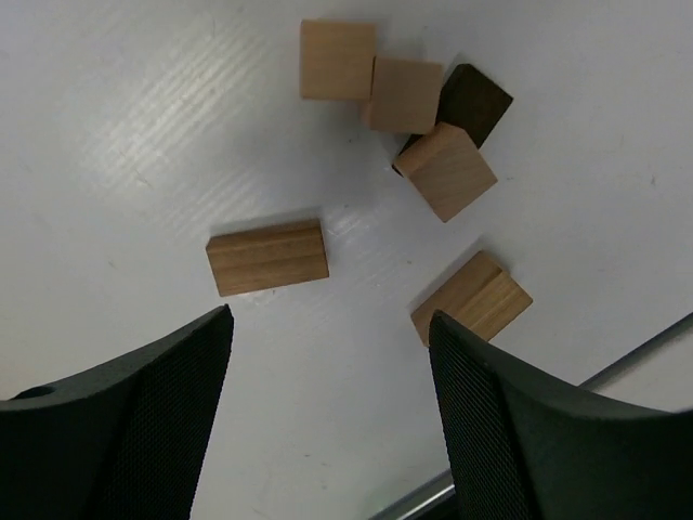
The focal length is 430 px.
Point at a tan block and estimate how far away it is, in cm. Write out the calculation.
Position in the image: (266, 257)
Edges: (210, 267), (324, 245)
Size in pixels = √((324 − 210)² + (267 − 245)²) = 116 px
Actual size ≈ 6.0 cm
Distance = focal length × actual size / size in pixels = 430 × 6.0 / 116 = 22.2 cm
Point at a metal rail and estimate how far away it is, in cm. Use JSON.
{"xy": [640, 351], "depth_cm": 29.6}
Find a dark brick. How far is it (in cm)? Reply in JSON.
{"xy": [471, 103], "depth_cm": 19.7}
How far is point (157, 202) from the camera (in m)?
0.21
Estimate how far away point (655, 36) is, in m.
0.21
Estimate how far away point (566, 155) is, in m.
0.23
